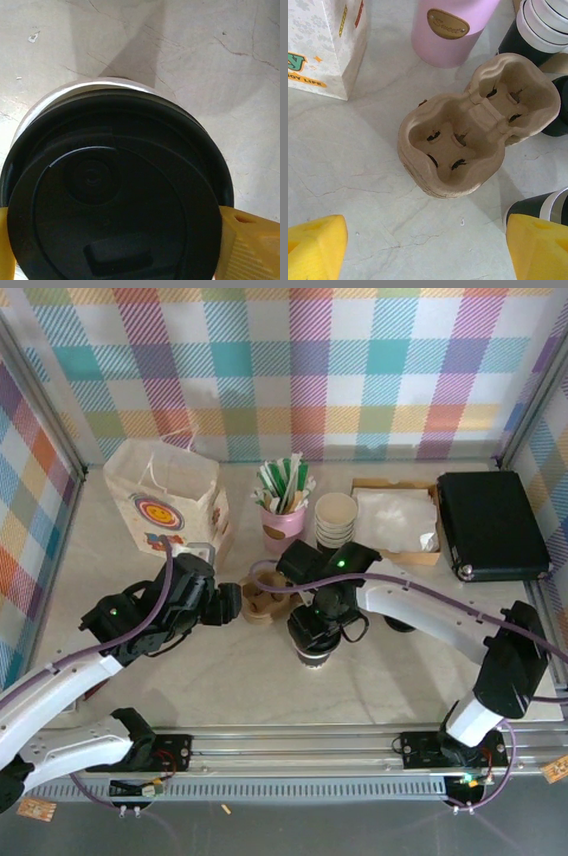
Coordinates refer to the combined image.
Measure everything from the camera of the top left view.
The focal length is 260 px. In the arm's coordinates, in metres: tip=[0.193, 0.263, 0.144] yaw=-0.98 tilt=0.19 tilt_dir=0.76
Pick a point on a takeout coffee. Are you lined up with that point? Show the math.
Takeout coffee: pixel (112, 191)
Where the gripper would land: (113, 224)
Gap right in the picture ≈ 0.001 m
Gap up in the picture ≈ 0.019 m
Picture right, in the arm's axes = (cos(yaw), sin(yaw)) = (cos(-0.98), sin(-0.98)) = (0.557, -0.830)
Picture up, in the arm's axes = (-sin(yaw), cos(yaw)) = (0.830, 0.557)
Move = gap right · picture right + gap up · picture up = 0.001 · (0.557, -0.830) + 0.019 · (0.830, 0.557) = (0.016, 0.010) m
Goal = tip + move = (0.193, 0.263) + (0.016, 0.010) = (0.209, 0.273) m
Distance to move = √(0.016² + 0.010²) = 0.019 m
Lined up (within 0.02 m)? 0.019 < 0.02, so yes
